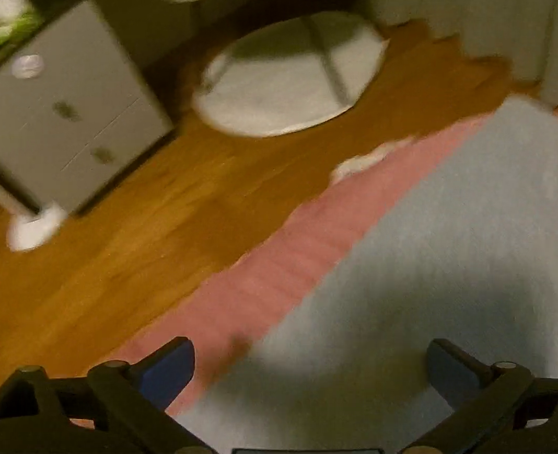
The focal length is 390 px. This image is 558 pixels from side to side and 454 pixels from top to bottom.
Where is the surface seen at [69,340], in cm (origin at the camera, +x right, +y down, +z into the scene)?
(-52.3, 26.9, 82.8)

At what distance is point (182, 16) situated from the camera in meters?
0.852

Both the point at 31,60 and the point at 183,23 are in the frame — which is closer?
the point at 31,60

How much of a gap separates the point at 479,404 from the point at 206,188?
920mm

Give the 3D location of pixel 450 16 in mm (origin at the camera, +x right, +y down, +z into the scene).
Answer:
(435, -561, 837)

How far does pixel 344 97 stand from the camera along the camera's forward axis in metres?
0.955

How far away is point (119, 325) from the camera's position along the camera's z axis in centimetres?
81.1

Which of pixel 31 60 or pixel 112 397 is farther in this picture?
pixel 31 60

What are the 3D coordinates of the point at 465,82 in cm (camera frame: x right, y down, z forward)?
(47.7, -38.3, 87.6)

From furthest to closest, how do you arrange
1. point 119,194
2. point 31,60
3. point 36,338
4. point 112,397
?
point 119,194, point 36,338, point 31,60, point 112,397

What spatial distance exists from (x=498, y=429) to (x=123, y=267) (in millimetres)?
940

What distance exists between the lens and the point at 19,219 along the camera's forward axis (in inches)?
44.80

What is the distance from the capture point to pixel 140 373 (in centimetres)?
9.2

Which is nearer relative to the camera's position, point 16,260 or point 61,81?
point 61,81

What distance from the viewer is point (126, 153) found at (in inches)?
37.20

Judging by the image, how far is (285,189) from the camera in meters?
0.877

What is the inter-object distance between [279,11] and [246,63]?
0.681 ft

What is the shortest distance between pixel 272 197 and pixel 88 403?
2.648 feet

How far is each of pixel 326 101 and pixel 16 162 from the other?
78.7 cm

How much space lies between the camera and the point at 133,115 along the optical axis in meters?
0.880

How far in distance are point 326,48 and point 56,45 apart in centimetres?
74.3

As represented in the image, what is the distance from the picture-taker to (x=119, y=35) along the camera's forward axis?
0.755 m

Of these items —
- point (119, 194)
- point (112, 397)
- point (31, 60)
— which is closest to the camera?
point (112, 397)
